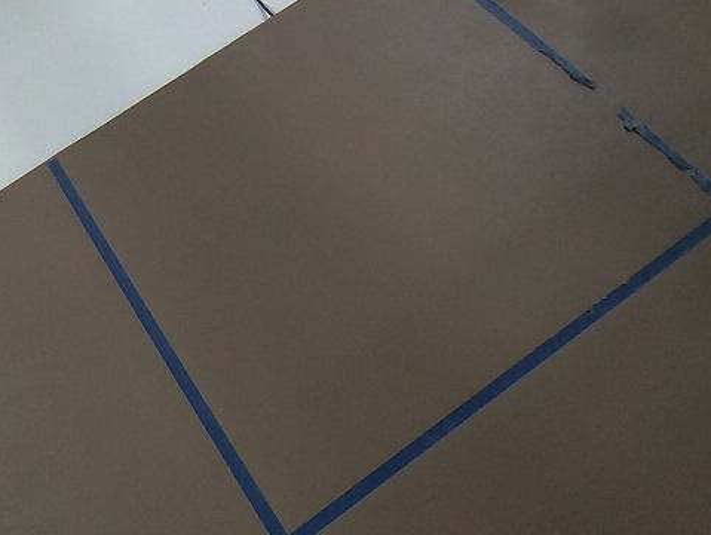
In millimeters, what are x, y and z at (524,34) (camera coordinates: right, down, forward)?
(147, -202, 610)

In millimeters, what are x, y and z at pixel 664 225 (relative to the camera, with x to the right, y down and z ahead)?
(228, -31, 519)

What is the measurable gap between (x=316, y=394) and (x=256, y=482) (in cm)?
7.4

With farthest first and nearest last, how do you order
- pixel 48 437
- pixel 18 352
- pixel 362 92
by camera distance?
1. pixel 362 92
2. pixel 18 352
3. pixel 48 437

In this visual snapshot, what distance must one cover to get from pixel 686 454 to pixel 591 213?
7.22 inches

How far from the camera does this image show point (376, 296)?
0.523m

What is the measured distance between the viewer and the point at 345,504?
1.517 ft

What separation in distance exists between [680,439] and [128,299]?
1.358 feet

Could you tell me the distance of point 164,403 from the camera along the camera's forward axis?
1.667 feet

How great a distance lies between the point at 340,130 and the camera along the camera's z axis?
1.943 feet

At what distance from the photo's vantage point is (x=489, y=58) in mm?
604

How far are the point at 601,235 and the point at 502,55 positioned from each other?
0.615 feet

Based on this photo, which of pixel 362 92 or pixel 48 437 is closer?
pixel 48 437

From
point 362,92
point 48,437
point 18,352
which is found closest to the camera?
point 48,437

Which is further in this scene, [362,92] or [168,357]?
[362,92]

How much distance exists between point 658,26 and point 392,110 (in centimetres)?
23.5

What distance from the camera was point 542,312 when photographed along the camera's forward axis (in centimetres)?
50.2

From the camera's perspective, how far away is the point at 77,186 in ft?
1.976

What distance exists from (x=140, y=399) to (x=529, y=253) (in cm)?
31.1

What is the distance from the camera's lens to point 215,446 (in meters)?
0.489

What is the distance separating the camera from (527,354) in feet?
1.610

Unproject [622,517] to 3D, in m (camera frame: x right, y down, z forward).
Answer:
(0.168, 0.158, 0.439)
